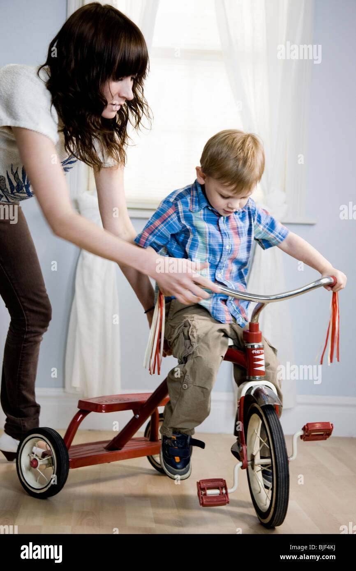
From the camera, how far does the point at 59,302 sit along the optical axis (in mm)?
2377

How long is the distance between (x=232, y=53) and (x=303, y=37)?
314 mm

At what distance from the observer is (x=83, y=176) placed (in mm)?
2365

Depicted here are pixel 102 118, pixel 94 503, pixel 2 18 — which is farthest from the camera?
pixel 2 18

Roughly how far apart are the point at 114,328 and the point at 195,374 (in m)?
0.98

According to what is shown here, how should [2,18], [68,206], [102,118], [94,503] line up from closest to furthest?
[68,206] → [102,118] → [94,503] → [2,18]

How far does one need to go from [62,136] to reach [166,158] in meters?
1.07

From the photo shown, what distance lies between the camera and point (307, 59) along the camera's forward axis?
2354 mm

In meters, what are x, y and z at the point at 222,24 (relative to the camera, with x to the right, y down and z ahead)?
(0.19, -1.10, 2.33)

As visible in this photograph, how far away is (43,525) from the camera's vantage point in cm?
143

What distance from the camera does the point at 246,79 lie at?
2.35m

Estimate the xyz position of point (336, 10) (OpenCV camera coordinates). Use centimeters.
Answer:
(68, -118, 236)

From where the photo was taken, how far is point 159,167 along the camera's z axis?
7.88 feet

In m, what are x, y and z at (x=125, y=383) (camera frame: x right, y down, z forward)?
(-0.23, 0.43, 2.42)

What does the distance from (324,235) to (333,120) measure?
0.50 metres

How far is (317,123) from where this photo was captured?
2395mm

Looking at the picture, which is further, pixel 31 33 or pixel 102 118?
pixel 31 33

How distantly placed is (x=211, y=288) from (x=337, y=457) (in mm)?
1346

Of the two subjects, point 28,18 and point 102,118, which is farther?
point 28,18

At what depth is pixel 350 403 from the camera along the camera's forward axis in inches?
96.3

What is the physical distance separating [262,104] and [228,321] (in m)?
1.23

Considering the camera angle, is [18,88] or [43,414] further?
[43,414]

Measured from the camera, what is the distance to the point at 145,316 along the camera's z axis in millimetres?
2414
